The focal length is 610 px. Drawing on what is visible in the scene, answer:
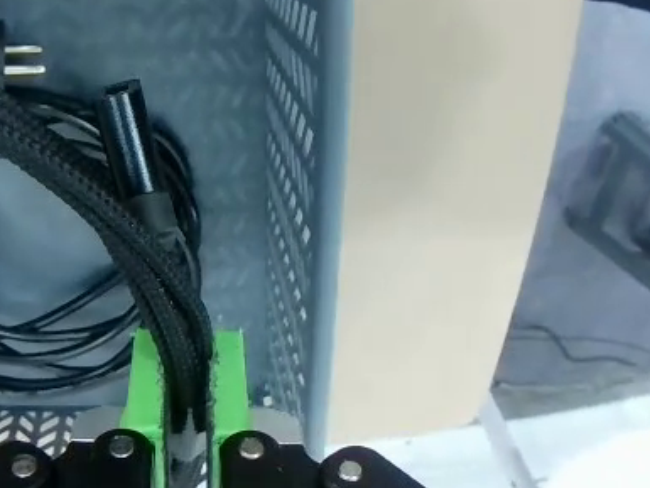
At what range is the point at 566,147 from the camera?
1.336 metres

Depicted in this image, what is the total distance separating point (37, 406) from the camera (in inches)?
14.20

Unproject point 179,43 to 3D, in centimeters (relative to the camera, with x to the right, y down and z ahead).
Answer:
(-6.6, -9.1, 26.4)

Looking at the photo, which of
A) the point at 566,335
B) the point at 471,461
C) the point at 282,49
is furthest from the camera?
the point at 566,335

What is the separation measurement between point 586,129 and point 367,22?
1202mm

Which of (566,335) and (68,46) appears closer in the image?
(68,46)

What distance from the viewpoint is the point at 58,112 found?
0.829 feet

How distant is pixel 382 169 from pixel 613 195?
4.126 ft

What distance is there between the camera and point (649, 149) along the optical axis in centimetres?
123.4

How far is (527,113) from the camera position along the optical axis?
322 mm

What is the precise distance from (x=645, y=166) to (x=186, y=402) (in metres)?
1.365

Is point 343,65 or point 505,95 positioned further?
point 505,95

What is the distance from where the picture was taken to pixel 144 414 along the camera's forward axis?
0.360 ft

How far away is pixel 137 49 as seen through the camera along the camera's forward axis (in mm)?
262

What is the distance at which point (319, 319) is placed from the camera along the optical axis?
20.8 centimetres

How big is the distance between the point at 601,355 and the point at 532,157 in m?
1.643

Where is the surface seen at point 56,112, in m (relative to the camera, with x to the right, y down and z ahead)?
(-0.119, -0.058, 0.252)
